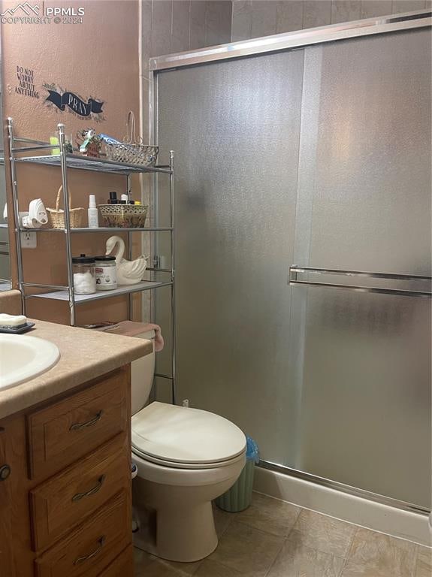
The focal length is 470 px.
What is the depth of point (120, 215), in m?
1.742
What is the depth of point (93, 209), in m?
1.680
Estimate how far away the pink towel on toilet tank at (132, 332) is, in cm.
183.9
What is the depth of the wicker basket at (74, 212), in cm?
154.7
